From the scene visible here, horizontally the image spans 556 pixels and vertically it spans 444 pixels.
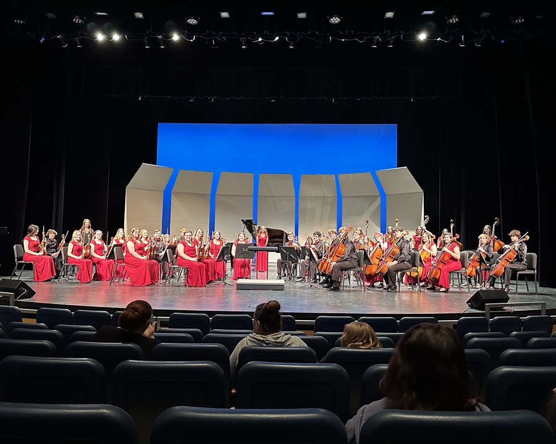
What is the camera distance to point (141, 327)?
281 cm

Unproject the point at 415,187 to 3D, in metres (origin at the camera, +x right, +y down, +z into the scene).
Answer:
(4.68, -1.17, 14.79)

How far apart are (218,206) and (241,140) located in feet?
9.50

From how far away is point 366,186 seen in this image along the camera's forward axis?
16000 millimetres

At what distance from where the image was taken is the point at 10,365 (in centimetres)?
174

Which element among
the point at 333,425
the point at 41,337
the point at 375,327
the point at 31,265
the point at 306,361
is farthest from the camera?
the point at 31,265

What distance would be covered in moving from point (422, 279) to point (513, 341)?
759cm

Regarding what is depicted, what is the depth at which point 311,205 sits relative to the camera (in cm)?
1638

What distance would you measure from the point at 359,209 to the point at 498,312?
9.64 meters

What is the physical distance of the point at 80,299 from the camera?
734cm

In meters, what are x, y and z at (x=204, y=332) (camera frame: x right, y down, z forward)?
(-0.77, 1.15, 4.54)

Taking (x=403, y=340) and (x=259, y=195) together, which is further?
(x=259, y=195)

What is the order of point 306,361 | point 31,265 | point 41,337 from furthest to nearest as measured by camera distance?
point 31,265 > point 41,337 > point 306,361

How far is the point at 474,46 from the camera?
11047mm

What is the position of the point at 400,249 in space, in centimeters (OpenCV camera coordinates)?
(267, 60, 945)

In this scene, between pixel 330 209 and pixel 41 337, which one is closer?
pixel 41 337

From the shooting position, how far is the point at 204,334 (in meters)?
4.38

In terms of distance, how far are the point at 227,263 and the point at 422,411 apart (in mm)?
16817

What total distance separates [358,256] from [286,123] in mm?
7651

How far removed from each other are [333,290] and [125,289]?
4345mm

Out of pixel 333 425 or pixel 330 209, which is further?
pixel 330 209

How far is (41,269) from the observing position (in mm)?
10359

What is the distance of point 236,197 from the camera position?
54.2 ft
